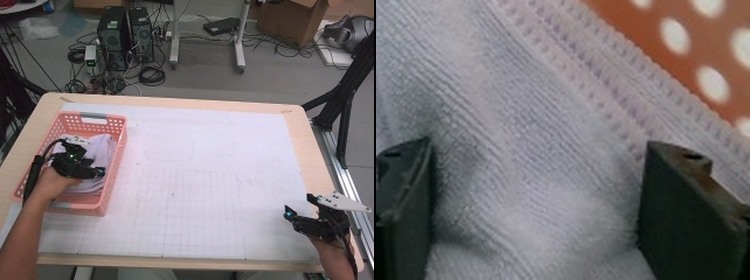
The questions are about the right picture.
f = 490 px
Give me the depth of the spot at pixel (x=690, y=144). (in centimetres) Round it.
11 cm
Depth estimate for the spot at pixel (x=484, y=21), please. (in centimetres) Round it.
11 cm
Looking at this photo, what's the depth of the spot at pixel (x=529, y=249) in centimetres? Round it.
10 cm
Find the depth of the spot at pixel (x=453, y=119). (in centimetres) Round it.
10 cm
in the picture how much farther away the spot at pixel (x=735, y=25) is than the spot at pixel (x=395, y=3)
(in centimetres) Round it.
2 cm
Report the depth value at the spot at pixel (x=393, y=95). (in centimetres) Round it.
10 cm
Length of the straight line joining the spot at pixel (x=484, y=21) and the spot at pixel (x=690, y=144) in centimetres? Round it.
5 cm
